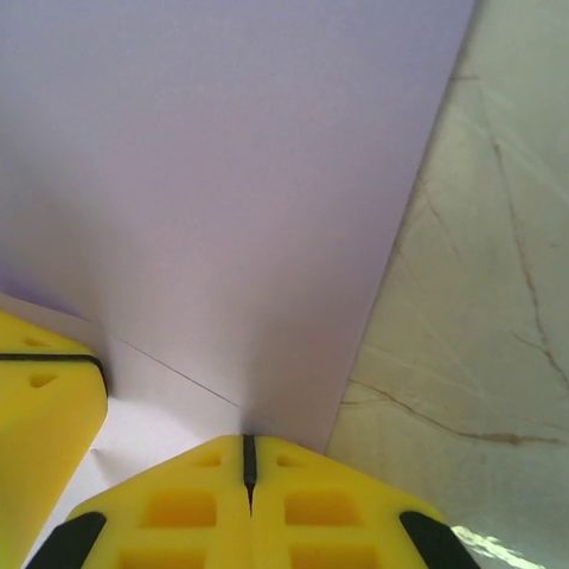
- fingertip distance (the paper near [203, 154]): 60 mm
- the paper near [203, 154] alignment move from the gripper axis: left: 8 mm, then up: 59 mm
